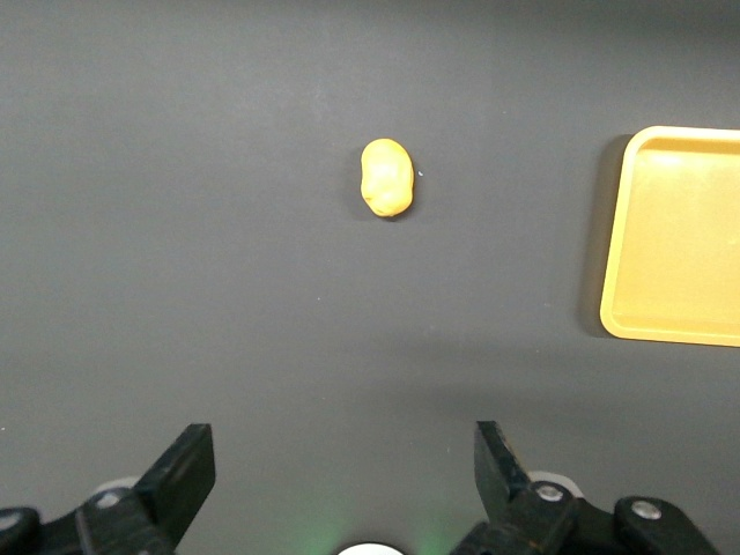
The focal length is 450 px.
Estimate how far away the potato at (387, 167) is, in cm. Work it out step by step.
True span ≈ 9.5 cm
Endpoints: (387, 139), (387, 217)
Span in the image = 217 − 139 = 78 px
Distance from the camera = focal length × true span ÷ span in the image = 450 × 9.5 ÷ 78 = 54.8 cm
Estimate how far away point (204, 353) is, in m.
0.64
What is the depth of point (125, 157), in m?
0.60
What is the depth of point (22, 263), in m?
0.63
